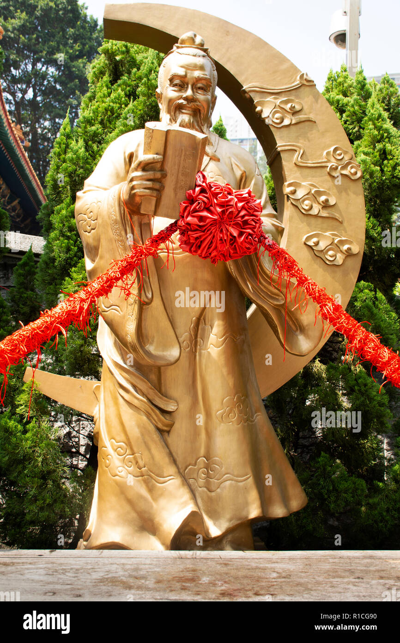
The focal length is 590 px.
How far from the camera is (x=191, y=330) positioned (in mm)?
2855

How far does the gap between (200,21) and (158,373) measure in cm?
203

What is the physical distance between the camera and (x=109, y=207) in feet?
8.78

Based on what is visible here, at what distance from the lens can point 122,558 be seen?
2.26m

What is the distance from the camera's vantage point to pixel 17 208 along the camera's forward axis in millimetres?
9156

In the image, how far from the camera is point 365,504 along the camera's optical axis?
4020 millimetres

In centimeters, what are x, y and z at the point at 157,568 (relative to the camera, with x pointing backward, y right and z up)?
(-217, -16, -91)

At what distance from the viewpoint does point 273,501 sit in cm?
282

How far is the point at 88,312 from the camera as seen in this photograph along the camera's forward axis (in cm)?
254

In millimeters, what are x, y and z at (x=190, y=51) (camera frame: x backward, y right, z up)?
(-2920, -47, 1345)

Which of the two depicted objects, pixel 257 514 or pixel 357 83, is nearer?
pixel 257 514

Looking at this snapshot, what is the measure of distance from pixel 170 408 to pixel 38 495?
153 cm

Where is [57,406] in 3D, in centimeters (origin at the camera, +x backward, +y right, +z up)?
(-429, -104, -62)

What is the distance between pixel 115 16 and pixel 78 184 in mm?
1633

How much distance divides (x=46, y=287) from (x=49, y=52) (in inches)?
556

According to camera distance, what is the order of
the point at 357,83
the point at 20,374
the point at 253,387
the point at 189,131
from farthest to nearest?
the point at 357,83
the point at 20,374
the point at 253,387
the point at 189,131

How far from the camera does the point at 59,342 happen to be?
4.46 meters

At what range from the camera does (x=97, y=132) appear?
477 cm

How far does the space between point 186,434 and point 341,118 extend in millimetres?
3414

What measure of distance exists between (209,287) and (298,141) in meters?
1.08

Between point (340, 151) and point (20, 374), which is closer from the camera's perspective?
point (340, 151)
